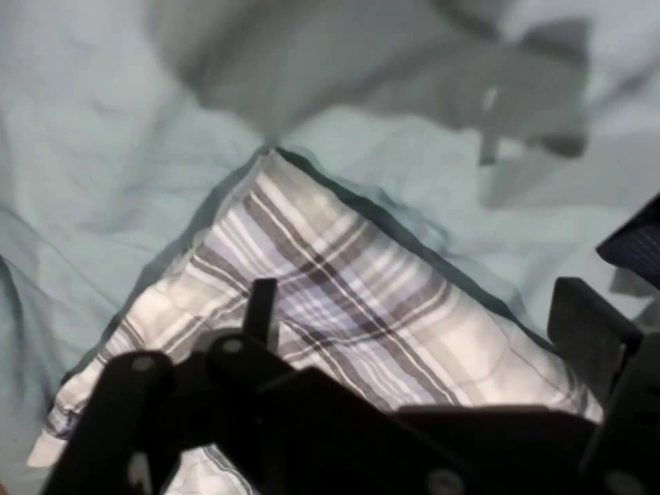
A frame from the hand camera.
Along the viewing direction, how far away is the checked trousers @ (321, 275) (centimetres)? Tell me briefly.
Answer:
Approximately 24.9 centimetres.
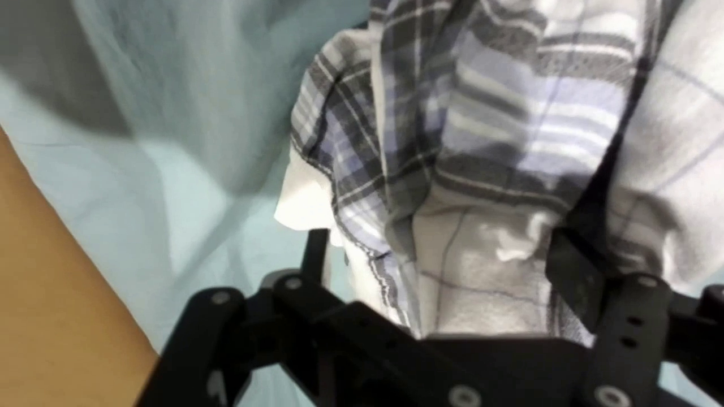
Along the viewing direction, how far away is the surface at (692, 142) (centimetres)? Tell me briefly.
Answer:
Approximately 11.3 centimetres.
